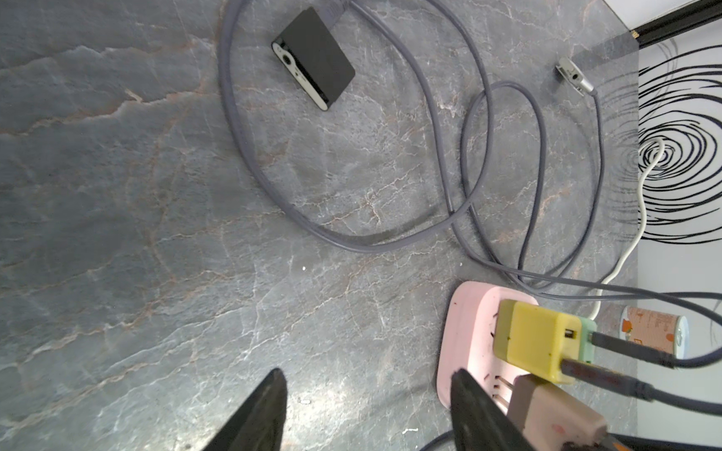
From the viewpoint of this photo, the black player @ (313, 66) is 149 mm away.
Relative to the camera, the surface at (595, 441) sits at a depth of 150 mm.
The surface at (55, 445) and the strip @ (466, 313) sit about 223 mm from each other.
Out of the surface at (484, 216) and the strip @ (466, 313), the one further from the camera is the surface at (484, 216).
